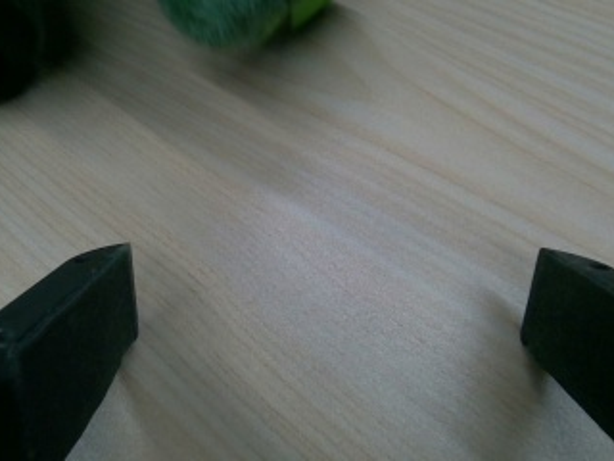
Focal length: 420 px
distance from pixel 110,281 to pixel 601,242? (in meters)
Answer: 0.120 metres
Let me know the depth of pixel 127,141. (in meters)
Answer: 0.123 metres
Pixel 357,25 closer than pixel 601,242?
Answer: no
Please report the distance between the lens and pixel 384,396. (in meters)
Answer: 0.093 metres
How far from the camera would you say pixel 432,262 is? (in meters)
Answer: 0.109 metres
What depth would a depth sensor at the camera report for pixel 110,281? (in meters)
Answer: 0.071 metres
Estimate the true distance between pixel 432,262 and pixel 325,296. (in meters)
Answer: 0.030 metres
